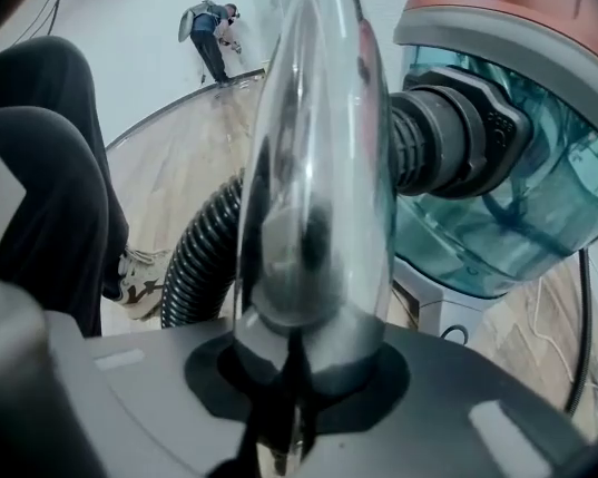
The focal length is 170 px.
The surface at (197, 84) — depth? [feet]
about 5.9ft
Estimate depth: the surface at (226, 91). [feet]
about 4.8ft
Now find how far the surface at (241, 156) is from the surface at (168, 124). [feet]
about 4.9ft
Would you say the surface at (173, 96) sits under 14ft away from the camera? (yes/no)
yes
